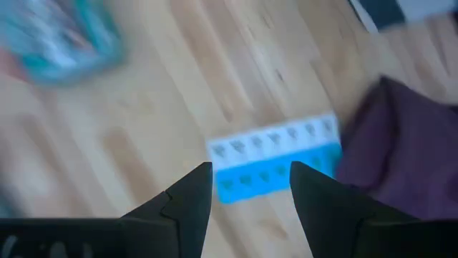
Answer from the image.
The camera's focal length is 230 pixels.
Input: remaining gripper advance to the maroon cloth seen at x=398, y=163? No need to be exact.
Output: 163 mm
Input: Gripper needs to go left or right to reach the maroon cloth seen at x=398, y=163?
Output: right
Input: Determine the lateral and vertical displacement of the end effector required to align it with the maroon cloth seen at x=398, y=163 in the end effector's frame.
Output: right 203 mm, then down 86 mm
